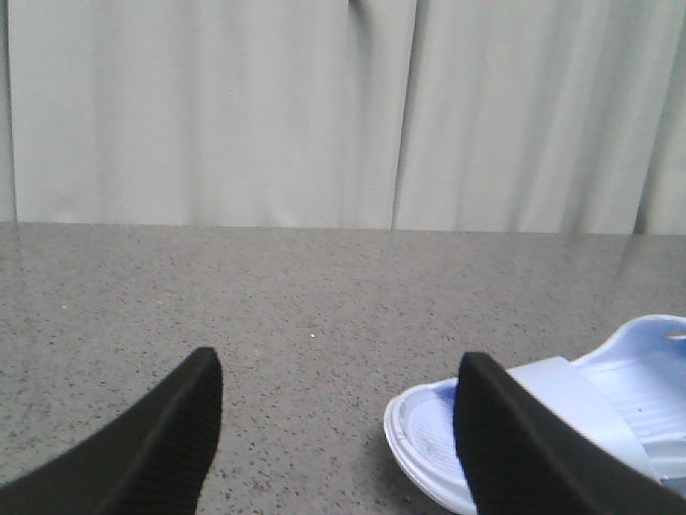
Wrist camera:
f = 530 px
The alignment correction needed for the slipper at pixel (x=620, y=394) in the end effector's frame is 7.3 in right and 5.8 in down.
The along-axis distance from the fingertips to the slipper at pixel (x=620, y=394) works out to 7.6 in.
